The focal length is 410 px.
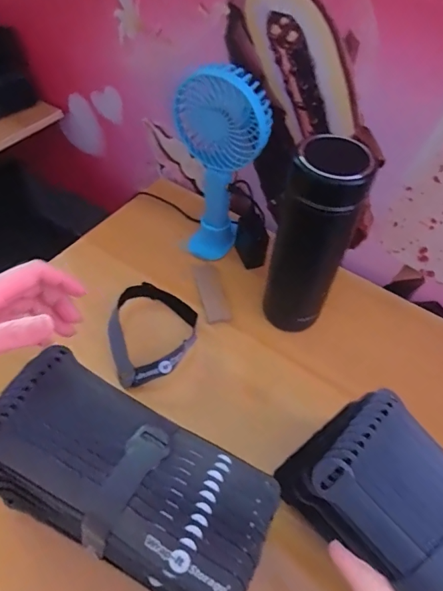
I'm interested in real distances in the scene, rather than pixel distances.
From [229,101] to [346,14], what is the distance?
13.3cm

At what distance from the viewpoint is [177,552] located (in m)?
0.254

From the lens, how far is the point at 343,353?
18.45 inches

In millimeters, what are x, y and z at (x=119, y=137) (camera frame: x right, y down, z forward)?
(-163, -252, 655)

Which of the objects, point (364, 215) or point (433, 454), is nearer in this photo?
point (433, 454)

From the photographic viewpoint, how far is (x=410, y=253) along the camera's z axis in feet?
1.641

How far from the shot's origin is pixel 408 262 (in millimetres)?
508

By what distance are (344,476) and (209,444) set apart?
94 mm

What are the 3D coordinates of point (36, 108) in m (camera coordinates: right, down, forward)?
(-0.305, -0.308, 0.677)

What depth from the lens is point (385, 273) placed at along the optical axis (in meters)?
0.537

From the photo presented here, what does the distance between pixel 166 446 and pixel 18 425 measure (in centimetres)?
10.2

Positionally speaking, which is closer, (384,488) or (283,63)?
(384,488)

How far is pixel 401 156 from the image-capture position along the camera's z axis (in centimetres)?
43.8

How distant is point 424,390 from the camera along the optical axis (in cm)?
45.2

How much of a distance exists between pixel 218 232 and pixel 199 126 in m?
0.139

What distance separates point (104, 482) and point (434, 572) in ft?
0.704

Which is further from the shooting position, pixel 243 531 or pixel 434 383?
pixel 434 383

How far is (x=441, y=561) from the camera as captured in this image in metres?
0.257

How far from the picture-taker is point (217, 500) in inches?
10.62

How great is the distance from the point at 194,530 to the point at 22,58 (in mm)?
686

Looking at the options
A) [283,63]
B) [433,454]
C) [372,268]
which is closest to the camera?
[433,454]

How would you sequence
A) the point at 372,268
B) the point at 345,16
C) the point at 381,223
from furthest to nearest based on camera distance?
the point at 372,268, the point at 381,223, the point at 345,16

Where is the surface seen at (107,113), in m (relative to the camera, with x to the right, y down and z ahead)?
(-0.176, -0.280, 0.634)
